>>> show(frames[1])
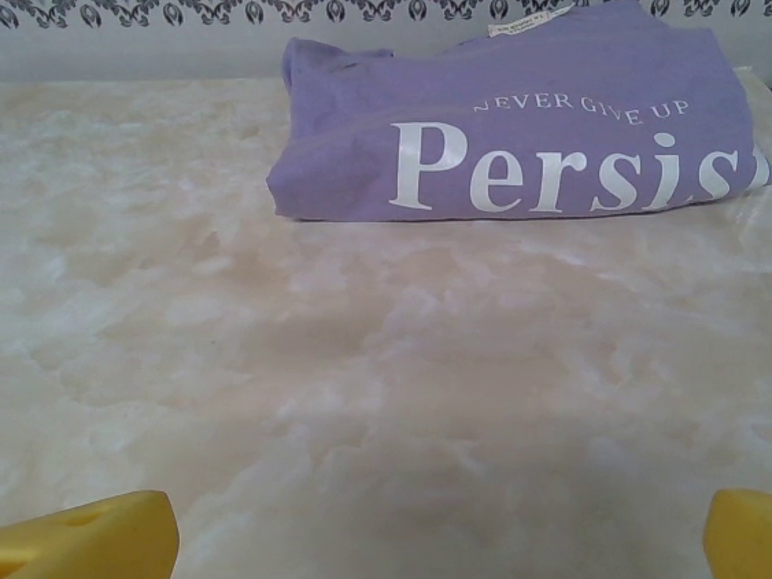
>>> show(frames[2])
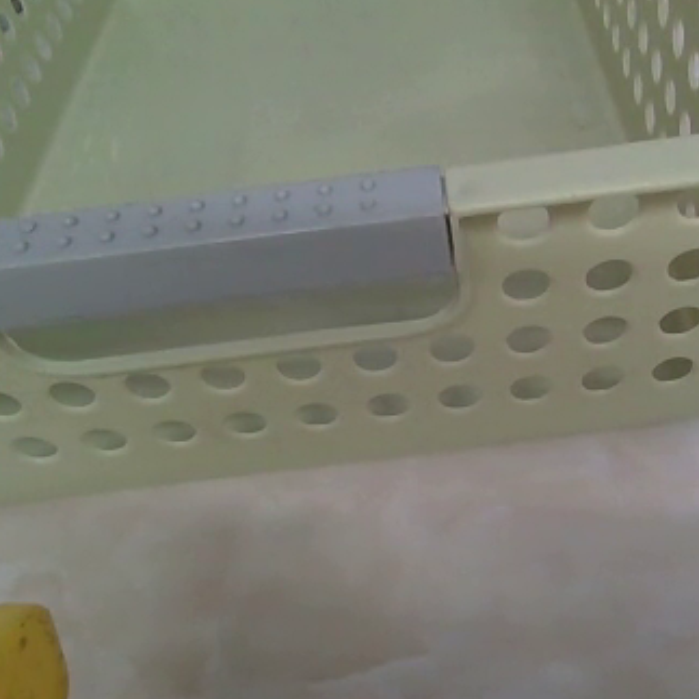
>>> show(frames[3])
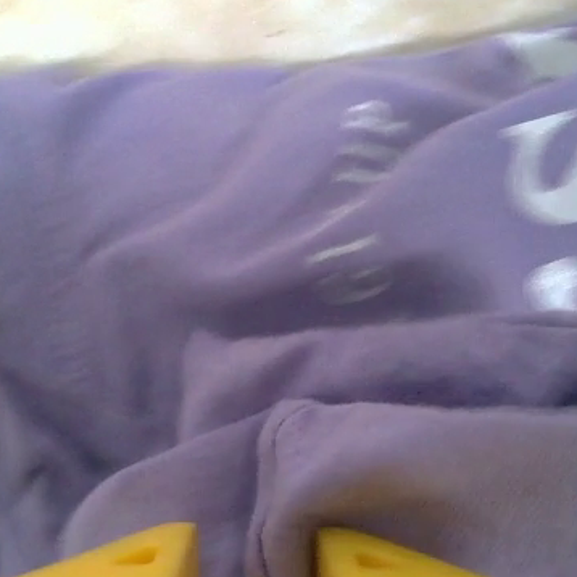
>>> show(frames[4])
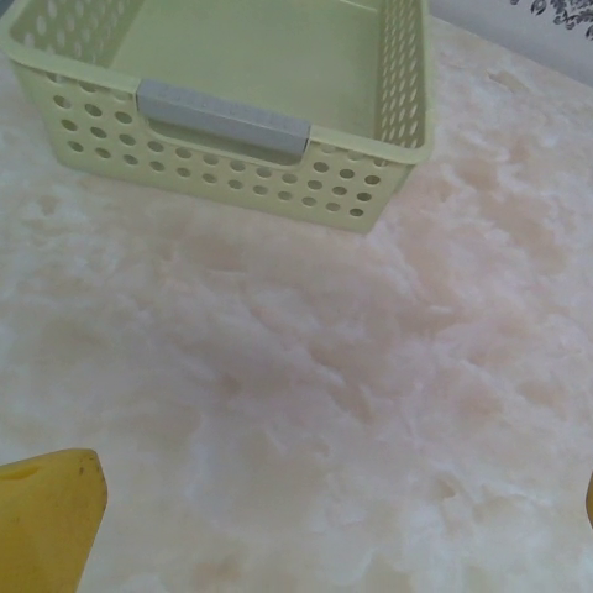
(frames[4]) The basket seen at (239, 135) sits 187 mm from the gripper's fingertips.
